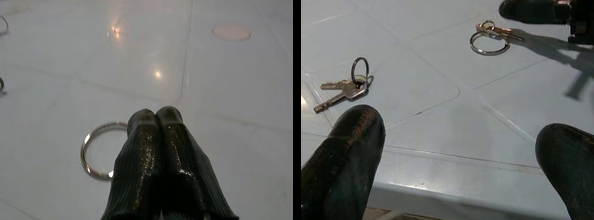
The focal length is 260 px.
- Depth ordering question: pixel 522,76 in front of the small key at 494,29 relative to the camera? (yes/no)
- Yes
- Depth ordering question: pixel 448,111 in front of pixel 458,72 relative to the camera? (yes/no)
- Yes
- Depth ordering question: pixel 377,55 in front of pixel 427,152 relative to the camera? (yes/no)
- No
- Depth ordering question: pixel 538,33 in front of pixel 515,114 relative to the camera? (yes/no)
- No
